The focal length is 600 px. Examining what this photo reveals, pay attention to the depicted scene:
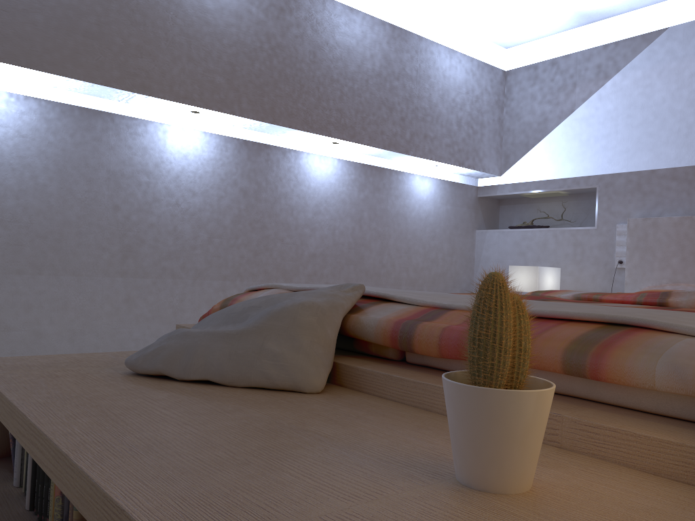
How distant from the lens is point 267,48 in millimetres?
3349

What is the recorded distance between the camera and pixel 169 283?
3.24 metres

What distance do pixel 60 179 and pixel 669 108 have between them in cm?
355

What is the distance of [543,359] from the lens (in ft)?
3.54

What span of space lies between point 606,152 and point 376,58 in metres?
1.68

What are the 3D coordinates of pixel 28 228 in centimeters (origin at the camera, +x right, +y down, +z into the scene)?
(-148, -15, 280)

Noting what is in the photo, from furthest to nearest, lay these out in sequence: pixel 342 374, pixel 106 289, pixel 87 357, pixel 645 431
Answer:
pixel 106 289, pixel 87 357, pixel 342 374, pixel 645 431

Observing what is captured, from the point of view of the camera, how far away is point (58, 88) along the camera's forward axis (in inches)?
113

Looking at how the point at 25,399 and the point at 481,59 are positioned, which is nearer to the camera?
the point at 25,399

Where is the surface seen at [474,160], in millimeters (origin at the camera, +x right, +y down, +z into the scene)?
(949, -751, 4513)

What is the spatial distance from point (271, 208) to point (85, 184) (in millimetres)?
1075

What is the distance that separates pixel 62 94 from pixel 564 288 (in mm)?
3364

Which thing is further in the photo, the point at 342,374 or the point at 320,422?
the point at 342,374

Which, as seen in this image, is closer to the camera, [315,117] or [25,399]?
[25,399]

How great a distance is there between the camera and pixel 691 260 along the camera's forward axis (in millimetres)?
3532

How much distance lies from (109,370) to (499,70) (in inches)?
161

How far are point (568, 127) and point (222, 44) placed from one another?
98.8 inches

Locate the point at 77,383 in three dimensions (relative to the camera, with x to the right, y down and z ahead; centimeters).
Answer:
(-57, 26, 127)

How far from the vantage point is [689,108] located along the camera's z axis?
3680mm

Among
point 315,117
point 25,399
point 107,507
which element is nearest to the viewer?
point 107,507

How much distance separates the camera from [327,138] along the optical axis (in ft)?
12.1

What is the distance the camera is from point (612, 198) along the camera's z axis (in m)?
4.03

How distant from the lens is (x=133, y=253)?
123 inches
